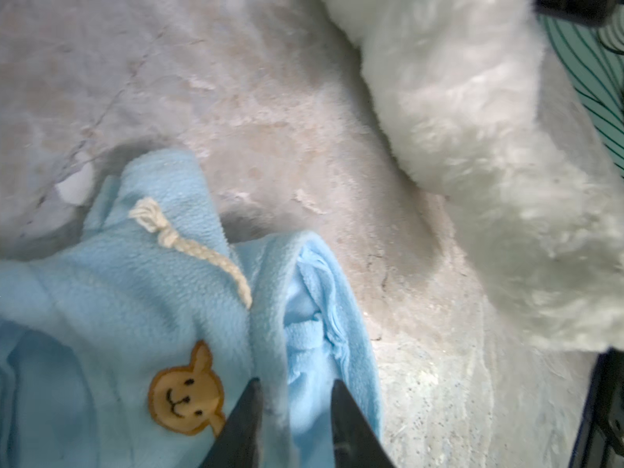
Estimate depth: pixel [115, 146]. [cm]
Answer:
Somewhere near 12.9 cm.
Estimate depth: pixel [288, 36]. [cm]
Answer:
Somewhere near 19.1 cm.
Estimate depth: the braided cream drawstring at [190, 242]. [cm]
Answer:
Somewhere near 10.5 cm.
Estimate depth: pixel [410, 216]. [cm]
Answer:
Somewhere near 21.4 cm.
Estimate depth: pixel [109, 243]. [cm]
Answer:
Somewhere near 10.0 cm.
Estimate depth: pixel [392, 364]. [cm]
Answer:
Somewhere near 18.2 cm.
